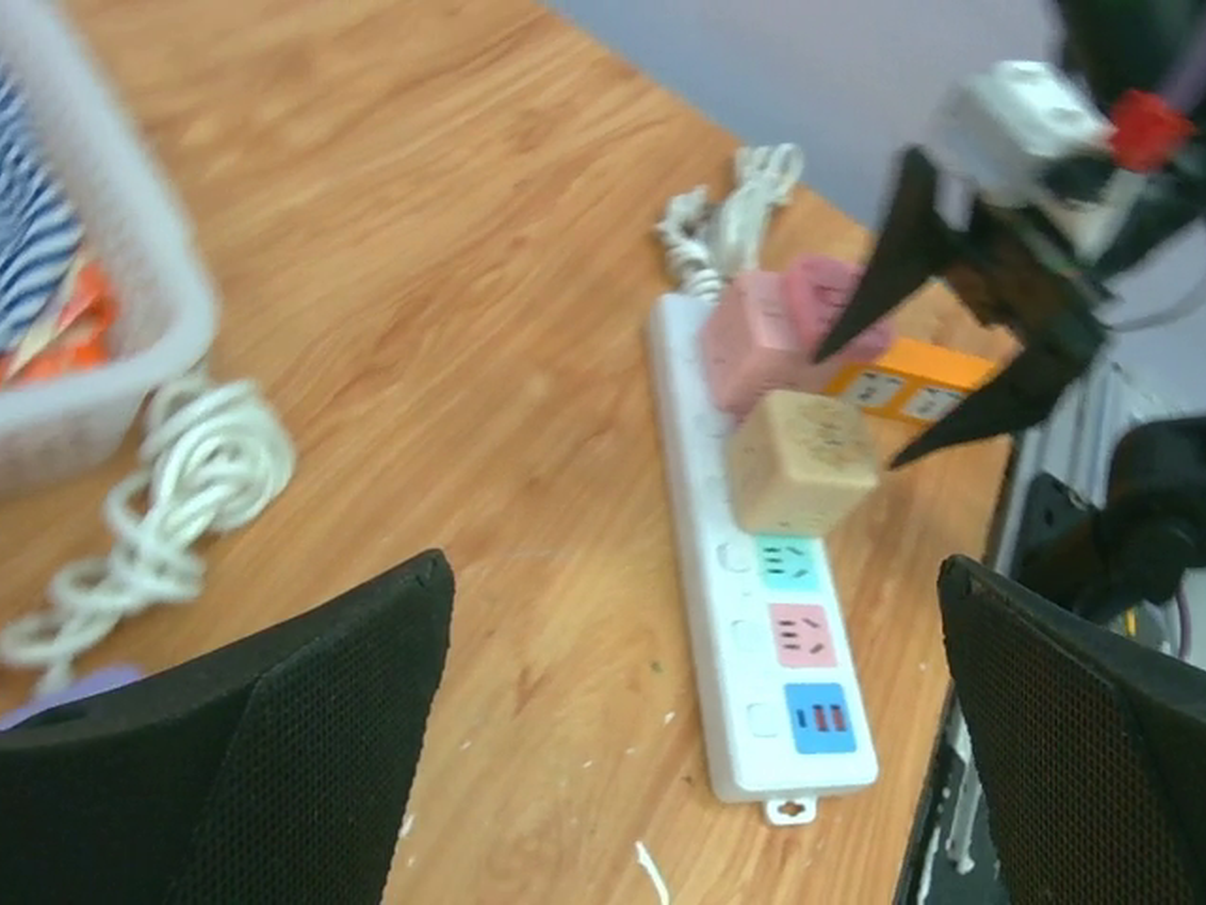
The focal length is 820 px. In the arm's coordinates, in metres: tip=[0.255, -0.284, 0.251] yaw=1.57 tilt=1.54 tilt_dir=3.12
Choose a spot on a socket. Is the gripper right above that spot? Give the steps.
Socket: pixel (805, 645)
Spot straight below the gripper: (474, 845)
Gap right in the picture ≈ 0.143 m
Gap up in the picture ≈ 0.102 m
Picture right, in the arm's axes = (cos(yaw), sin(yaw)) = (cos(1.57), sin(1.57)) = (0.001, 1.000)
Picture up, in the arm's axes = (-sin(yaw), cos(yaw)) = (-1.000, 0.001)
Move = gap right × picture right + gap up × picture up = 0.143 × (0.001, 1.000) + 0.102 × (-1.000, 0.001) = (-0.102, 0.143) m
Target = tip + move = (0.255, -0.284) + (-0.102, 0.143) = (0.153, -0.141) m
Distance to move = √((-0.102)² + 0.143²) = 0.176 m
Lined up (within 0.02 m)? 0.176 ≥ 0.02, so no
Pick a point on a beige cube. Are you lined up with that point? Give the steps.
Beige cube: pixel (799, 451)
Spot straight below the gripper: (474, 845)
Gap right in the picture ≈ 0.113 m
Gap up in the picture ≈ 0.173 m
Picture right, in the arm's axes = (cos(yaw), sin(yaw)) = (cos(1.57), sin(1.57)) = (0.001, 1.000)
Picture up, in the arm's axes = (-sin(yaw), cos(yaw)) = (-1.000, 0.001)
Move = gap right × picture right + gap up × picture up = 0.113 × (0.001, 1.000) + 0.173 × (-1.000, 0.001) = (-0.173, 0.113) m
Target = tip + move = (0.255, -0.284) + (-0.173, 0.113) = (0.082, -0.171) m
Distance to move = √((-0.173)² + 0.113²) = 0.207 m
Lined up (within 0.02 m)? 0.207 ≥ 0.02, so no
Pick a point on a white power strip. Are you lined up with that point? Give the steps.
White power strip: pixel (788, 740)
Spot straight below the gripper: (474, 845)
Gap right in the picture ≈ 0.131 m
Gap up in the picture ≈ 0.053 m
Picture right, in the arm's axes = (cos(yaw), sin(yaw)) = (cos(1.57), sin(1.57)) = (0.001, 1.000)
Picture up, in the arm's axes = (-sin(yaw), cos(yaw)) = (-1.000, 0.001)
Move = gap right × picture right + gap up × picture up = 0.131 × (0.001, 1.000) + 0.053 × (-1.000, 0.001) = (-0.053, 0.131) m
Target = tip + move = (0.255, -0.284) + (-0.053, 0.131) = (0.202, -0.153) m
Distance to move = √((-0.053)² + 0.131²) = 0.141 m
Lined up (within 0.02 m)? 0.141 ≥ 0.02, so no
